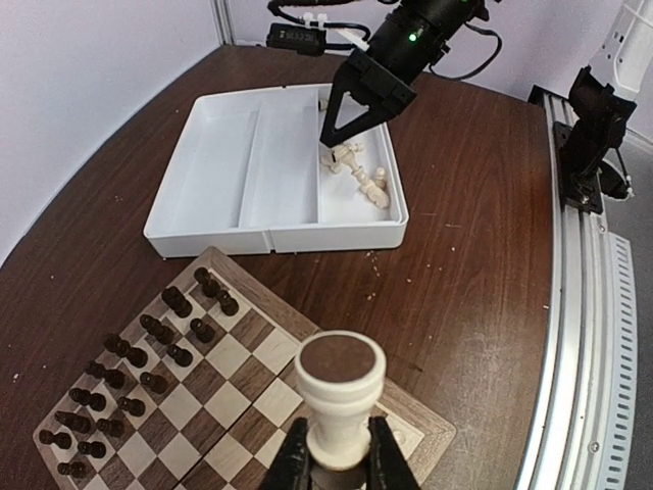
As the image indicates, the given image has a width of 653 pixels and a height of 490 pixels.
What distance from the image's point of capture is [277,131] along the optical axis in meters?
0.46

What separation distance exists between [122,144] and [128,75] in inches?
6.23

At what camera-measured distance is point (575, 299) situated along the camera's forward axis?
31.4 centimetres

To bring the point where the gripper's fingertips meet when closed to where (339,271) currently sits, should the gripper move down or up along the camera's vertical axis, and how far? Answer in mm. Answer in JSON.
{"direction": "up", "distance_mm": 37}

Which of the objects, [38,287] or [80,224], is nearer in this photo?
[38,287]

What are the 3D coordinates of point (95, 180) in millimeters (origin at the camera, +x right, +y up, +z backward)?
(-374, 116, -436)

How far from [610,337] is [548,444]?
0.469 ft

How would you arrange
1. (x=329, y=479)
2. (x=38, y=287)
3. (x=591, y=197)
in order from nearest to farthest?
(x=329, y=479) → (x=38, y=287) → (x=591, y=197)

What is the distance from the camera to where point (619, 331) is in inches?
11.33

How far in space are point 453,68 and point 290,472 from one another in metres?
0.71

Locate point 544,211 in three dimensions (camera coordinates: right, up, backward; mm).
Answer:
(265, 55, -382)

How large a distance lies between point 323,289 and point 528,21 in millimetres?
586

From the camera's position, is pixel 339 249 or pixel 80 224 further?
pixel 80 224

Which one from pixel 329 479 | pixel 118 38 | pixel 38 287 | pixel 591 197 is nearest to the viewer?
pixel 329 479

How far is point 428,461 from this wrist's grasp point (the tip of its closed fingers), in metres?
0.18

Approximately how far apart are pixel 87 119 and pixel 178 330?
456 millimetres

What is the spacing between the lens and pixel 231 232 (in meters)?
0.32

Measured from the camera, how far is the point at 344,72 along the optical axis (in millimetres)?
271

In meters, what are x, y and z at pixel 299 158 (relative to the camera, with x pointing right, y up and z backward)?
(-0.047, 0.123, -0.427)

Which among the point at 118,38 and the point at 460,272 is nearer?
the point at 460,272

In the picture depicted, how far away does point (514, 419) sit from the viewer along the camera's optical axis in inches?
10.06

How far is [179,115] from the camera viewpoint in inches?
20.03

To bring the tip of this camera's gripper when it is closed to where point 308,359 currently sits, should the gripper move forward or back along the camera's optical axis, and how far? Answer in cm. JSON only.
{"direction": "back", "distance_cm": 2.9}

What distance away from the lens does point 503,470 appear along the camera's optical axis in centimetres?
23.2

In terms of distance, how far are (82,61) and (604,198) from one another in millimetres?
850

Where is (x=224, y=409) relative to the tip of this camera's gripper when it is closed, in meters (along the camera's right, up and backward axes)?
(-0.090, -0.070, -0.153)

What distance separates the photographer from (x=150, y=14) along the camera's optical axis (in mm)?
486
